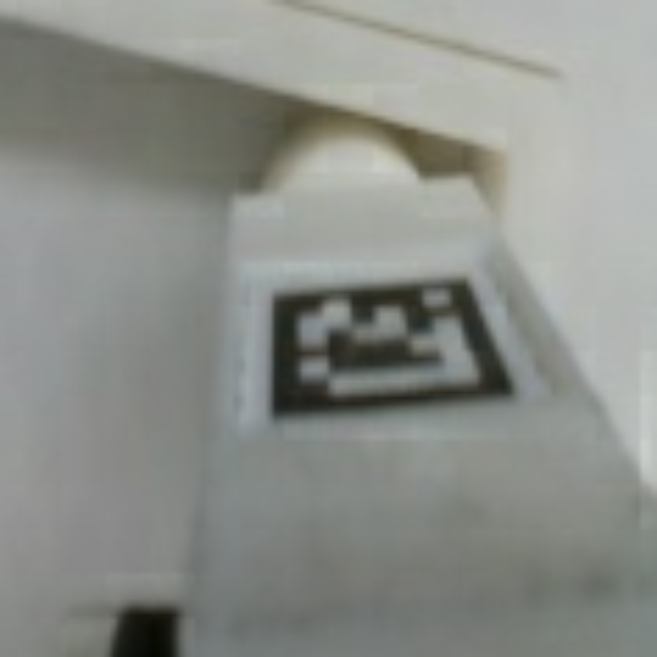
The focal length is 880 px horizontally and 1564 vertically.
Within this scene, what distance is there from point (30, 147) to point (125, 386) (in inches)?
1.06

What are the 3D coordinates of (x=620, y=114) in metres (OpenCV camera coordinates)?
(0.040, -0.017, 0.120)

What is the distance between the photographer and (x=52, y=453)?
15.0cm

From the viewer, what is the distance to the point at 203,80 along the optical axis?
142mm

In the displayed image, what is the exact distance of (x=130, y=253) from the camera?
14.6 centimetres

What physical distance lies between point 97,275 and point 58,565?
3.0cm

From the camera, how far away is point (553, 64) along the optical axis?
0.388 feet

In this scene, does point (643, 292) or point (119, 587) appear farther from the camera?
point (119, 587)

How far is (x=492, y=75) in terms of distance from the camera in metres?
0.118

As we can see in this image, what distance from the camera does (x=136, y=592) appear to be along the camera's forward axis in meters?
0.155

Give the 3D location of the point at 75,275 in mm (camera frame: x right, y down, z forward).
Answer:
(-42, -5, 146)

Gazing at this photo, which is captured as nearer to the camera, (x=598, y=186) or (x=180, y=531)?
(x=598, y=186)

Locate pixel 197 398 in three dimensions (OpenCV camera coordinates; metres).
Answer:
(-0.022, 0.007, 0.150)

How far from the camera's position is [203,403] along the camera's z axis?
15.0cm

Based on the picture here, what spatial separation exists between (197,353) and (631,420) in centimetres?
6.9

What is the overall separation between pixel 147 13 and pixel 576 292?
0.063m

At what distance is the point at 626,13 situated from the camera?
11.8cm

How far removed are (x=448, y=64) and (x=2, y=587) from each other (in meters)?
0.092

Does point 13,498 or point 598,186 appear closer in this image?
point 598,186

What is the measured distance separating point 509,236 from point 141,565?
72 millimetres

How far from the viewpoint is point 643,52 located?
0.119 metres
